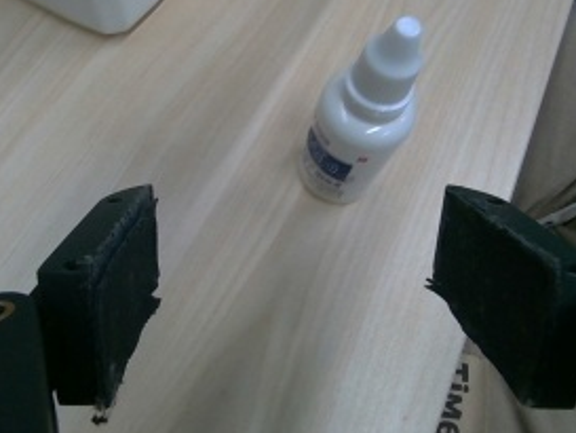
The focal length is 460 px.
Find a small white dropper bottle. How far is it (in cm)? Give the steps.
Location: (359, 117)
Opposite edges: (333, 81), (406, 138)
Apparent span = sqrt((406 - 333)^2 + (138 - 81)^2) = 93 px
Real span ≈ 2.9 cm
Distance from the camera = focal length * real span / apparent span = 460 * 2.9 / 93 = 14.3 cm
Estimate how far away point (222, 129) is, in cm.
19.5
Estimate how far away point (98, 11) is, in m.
0.187
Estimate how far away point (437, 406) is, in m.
0.161
